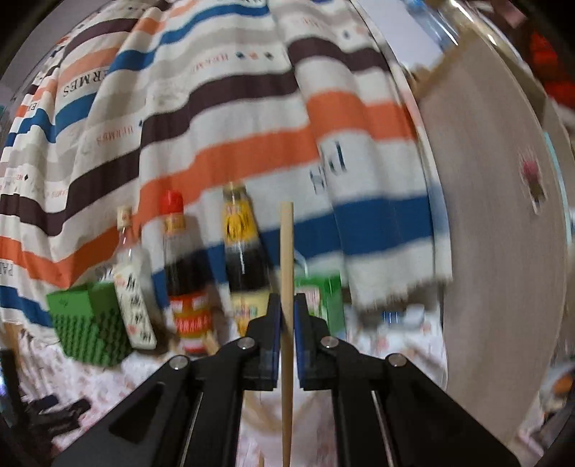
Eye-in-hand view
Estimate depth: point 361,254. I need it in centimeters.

Judging by eye, point 361,254 is 22.2cm from the camera.

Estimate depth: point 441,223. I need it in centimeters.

Judging by eye, point 441,223 is 22.1cm from the camera.

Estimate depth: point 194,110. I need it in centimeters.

Judging by eye, point 194,110 is 29.1cm from the camera.

